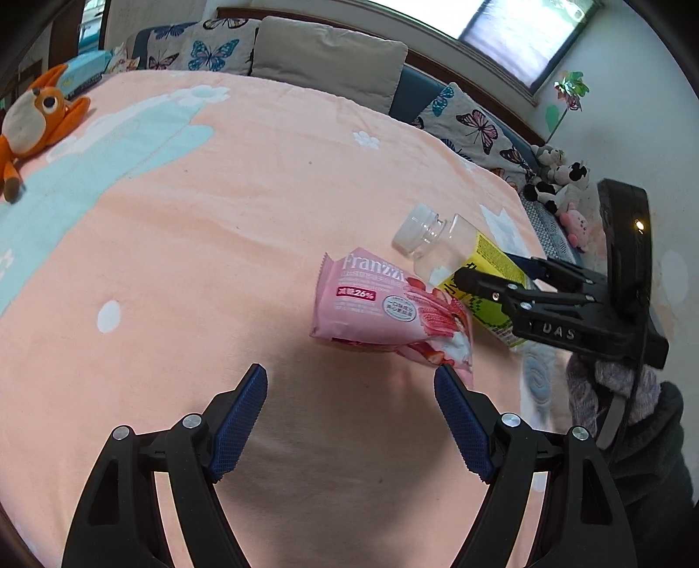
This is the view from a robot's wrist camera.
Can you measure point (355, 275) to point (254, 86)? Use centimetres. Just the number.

38.5

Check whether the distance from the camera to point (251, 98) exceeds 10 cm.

Yep

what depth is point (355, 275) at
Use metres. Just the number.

0.160

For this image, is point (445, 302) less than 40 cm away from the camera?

Yep

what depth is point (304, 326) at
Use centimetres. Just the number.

16.2

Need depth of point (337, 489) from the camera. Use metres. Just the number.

0.120

